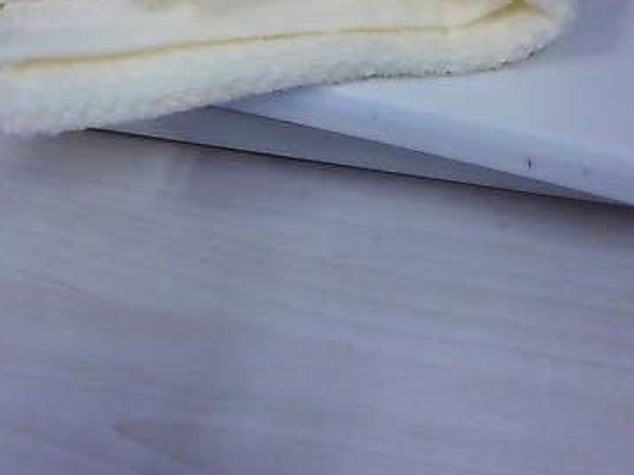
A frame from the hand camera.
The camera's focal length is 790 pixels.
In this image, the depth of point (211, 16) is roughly 23.4 cm.
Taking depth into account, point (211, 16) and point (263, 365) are 11.0 cm apart.
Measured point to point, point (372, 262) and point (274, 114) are 6.8 cm apart.
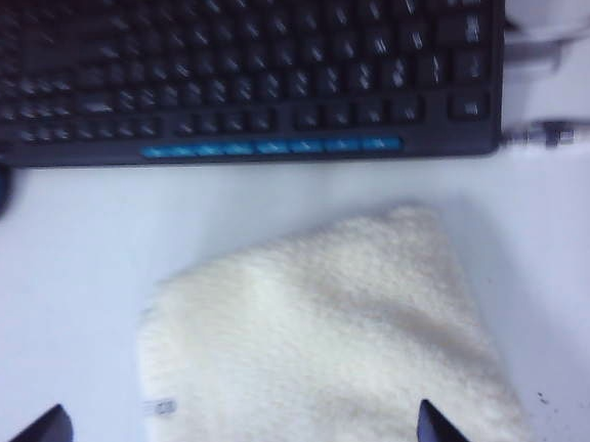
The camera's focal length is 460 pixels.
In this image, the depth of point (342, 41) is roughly 27.1 cm.
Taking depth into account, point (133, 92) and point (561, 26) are 27.1 cm apart.
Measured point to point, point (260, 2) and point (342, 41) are 6.3 cm apart.
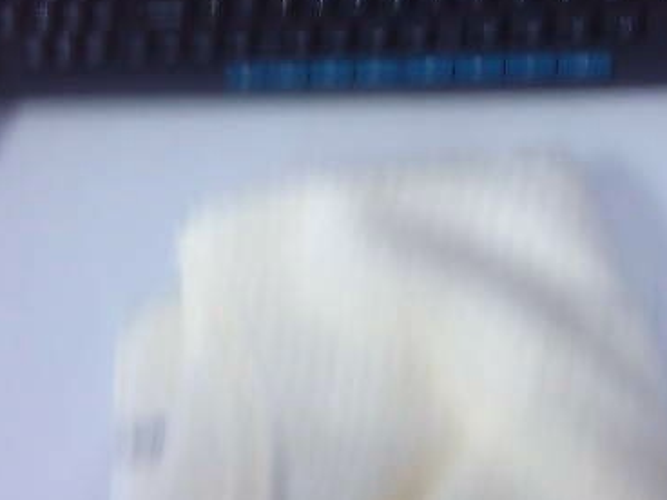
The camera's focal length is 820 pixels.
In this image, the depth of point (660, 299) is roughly 27.6 cm.
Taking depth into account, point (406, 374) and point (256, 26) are 21.4 cm apart.
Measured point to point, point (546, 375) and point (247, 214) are 12.3 cm apart.
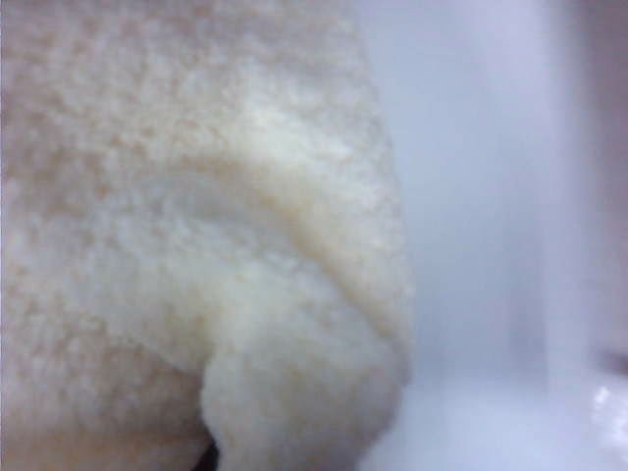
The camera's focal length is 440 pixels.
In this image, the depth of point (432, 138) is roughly 16.4 cm.
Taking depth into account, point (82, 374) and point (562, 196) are 16.9 cm apart.
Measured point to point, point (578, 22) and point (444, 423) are 15.5 cm apart.
